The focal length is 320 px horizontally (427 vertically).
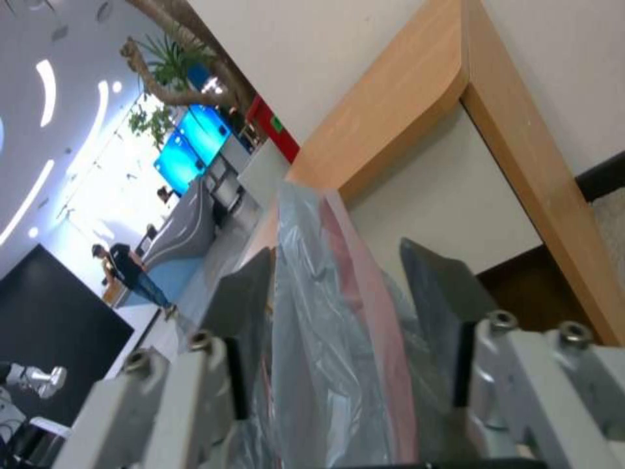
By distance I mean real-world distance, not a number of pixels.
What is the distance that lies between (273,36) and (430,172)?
47.9 centimetres

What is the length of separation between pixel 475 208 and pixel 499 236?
3.8 cm

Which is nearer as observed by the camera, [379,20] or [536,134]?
[536,134]

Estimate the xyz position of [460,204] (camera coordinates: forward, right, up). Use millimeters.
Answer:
(325, 150, 23)

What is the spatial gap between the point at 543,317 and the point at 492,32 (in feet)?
1.133

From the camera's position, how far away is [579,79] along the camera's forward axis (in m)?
0.548

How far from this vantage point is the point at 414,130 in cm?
28.1

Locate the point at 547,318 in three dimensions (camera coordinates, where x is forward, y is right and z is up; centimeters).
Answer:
(50.0, 37.2, -10.0)

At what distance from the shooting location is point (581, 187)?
24.49 inches

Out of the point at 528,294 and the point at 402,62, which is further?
the point at 528,294

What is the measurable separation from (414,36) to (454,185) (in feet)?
0.760

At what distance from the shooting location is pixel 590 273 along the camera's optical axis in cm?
36.0

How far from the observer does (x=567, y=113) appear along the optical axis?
580 millimetres

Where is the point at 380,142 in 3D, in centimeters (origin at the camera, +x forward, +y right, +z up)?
(31.5, 6.6, 6.8)

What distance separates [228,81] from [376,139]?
40.75 inches

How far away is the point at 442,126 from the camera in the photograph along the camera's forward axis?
0.285m

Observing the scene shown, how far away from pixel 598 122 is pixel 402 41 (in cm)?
39.0

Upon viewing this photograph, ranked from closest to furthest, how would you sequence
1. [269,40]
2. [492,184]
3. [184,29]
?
[492,184] < [269,40] < [184,29]

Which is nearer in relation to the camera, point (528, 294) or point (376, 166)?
point (376, 166)

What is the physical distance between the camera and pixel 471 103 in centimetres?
26.8

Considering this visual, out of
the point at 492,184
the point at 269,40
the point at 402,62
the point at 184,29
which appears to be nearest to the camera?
the point at 492,184

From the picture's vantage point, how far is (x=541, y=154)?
40.9 centimetres

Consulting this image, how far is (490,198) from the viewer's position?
1.025 ft
